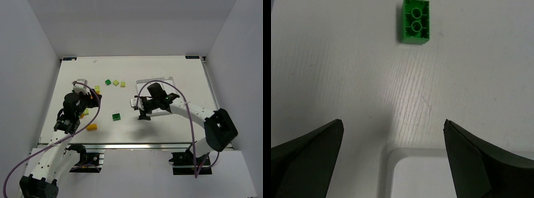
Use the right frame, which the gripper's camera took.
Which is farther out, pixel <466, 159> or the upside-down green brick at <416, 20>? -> The upside-down green brick at <416, 20>.
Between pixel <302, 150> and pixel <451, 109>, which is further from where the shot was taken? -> Pixel <451, 109>.
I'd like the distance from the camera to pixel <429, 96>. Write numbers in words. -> Twenty-six centimetres.
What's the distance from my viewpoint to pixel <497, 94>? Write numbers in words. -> Twenty-eight centimetres.
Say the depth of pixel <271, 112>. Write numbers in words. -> Twenty-one centimetres.
